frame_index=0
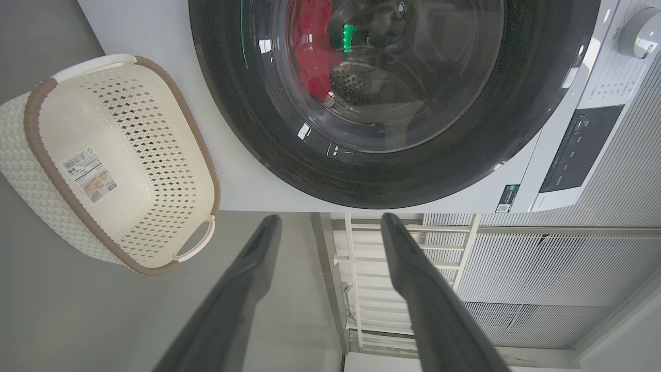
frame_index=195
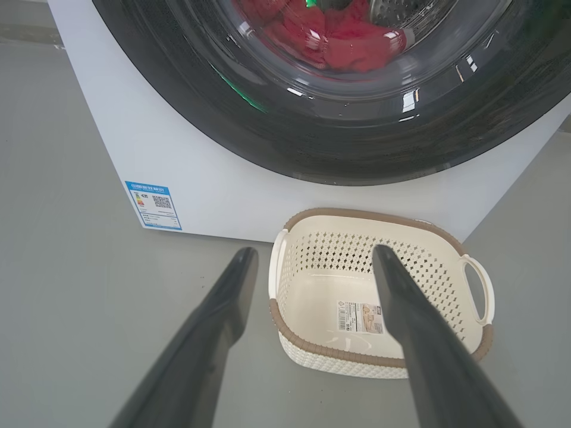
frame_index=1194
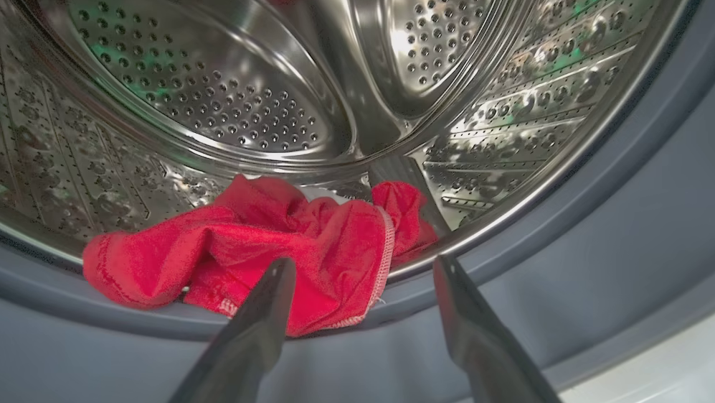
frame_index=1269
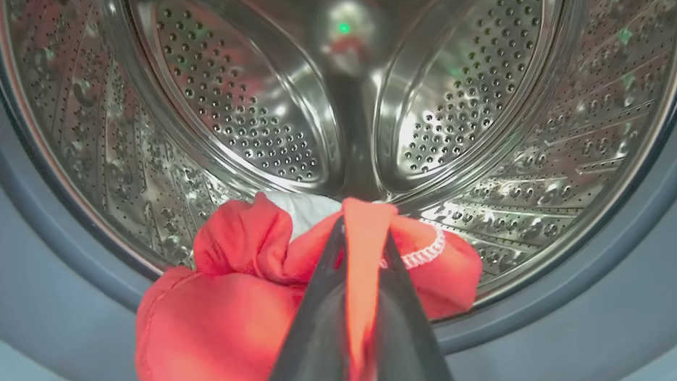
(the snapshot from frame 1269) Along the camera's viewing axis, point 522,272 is 0.217 m out.
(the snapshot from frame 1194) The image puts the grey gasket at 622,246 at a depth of 0.132 m.
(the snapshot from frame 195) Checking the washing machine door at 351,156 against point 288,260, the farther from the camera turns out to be point 288,260.
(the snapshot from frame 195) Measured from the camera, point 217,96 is 0.311 m away.
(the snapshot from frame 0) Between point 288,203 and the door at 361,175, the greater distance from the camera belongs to point 288,203.
